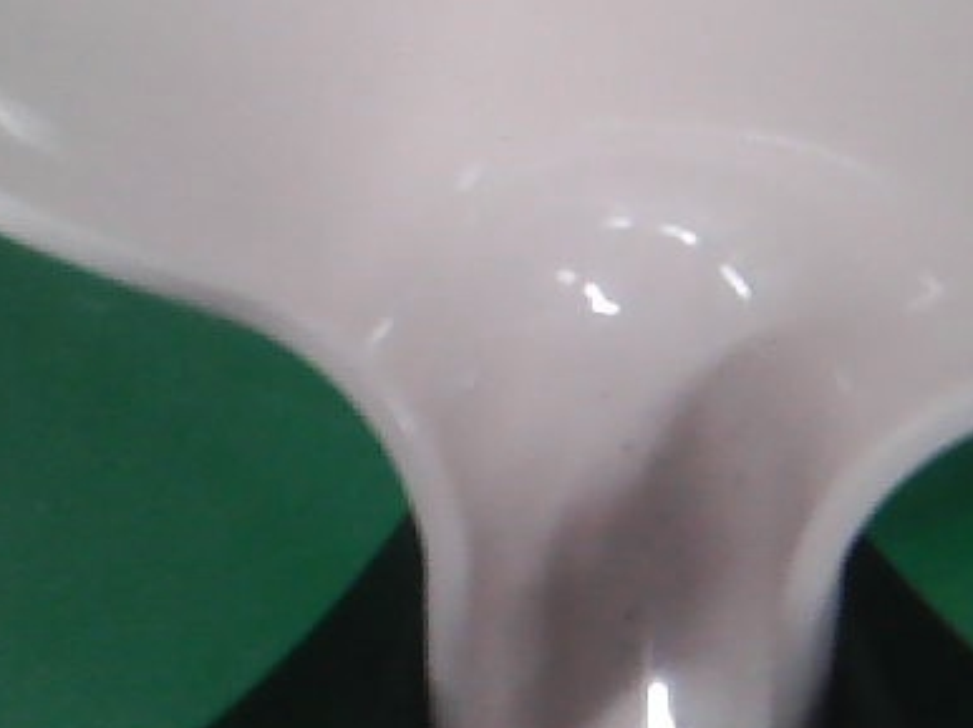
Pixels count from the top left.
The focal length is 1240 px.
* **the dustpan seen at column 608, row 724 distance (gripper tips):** 0.8 inches
